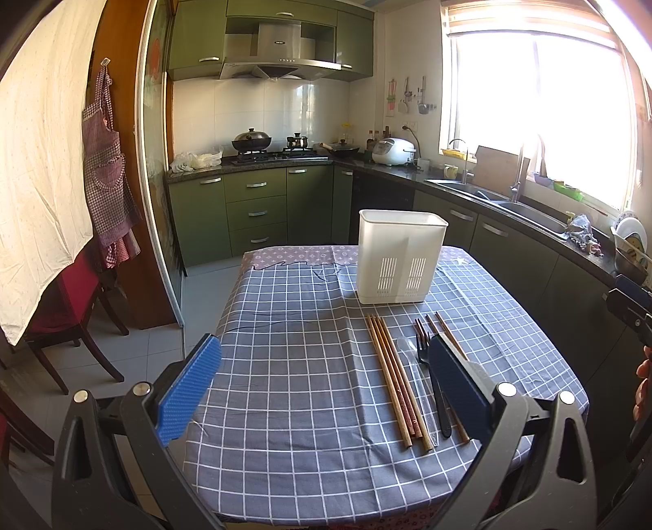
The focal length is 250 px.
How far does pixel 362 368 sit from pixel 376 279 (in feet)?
0.512

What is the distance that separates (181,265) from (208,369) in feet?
6.409

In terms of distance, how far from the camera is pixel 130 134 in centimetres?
75.0

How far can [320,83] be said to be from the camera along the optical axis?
1989 mm

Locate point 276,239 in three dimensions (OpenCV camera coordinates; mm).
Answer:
(-389, -227, 2009)

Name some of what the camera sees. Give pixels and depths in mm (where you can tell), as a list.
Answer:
- red chair (69, 302)
- black fork (432, 383)
- white slotted utensil holder (401, 262): 401 mm
- blue-grey checked cloth (294, 367): 322 mm

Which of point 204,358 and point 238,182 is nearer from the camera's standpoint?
point 204,358

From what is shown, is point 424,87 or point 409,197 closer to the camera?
point 409,197

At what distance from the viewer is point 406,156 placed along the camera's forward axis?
1.672 metres

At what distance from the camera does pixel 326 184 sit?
6.404 ft

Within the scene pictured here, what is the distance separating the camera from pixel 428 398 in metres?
0.273

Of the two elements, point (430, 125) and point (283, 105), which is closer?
point (430, 125)

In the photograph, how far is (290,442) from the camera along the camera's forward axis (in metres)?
0.224

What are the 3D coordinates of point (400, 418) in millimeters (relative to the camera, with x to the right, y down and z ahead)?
(90, 178, 246)

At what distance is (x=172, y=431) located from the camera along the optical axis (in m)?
0.060

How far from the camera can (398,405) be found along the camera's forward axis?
0.859 feet

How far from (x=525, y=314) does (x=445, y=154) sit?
4.959 feet

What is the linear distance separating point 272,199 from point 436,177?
46.34 inches
